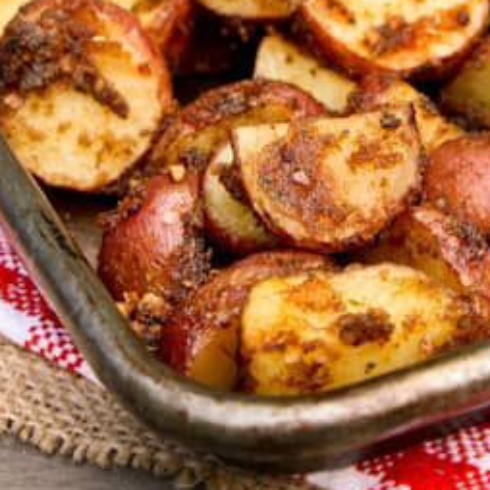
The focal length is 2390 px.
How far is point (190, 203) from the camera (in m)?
0.55
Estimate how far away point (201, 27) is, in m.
0.62
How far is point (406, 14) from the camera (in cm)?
59.7
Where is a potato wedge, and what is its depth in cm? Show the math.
Pixel: (344, 326)
Edge pixels: (240, 346), (467, 307)
Size in the image = sqrt((467 - 240)^2 + (346 - 307)^2) = 230 px
Actual size ≈ 4.8 cm
Distance from the camera = focal length * actual size / size in the image = 2390 * 4.8 / 230 = 49.9 cm
